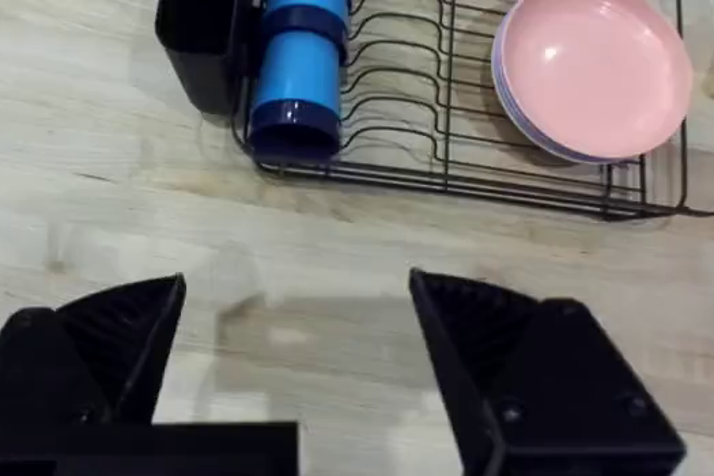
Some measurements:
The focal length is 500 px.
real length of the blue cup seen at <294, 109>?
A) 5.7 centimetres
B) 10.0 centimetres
B) 10.0 centimetres
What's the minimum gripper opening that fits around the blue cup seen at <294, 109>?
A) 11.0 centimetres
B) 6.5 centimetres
B) 6.5 centimetres
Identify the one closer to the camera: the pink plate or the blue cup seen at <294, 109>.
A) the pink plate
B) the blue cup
B) the blue cup
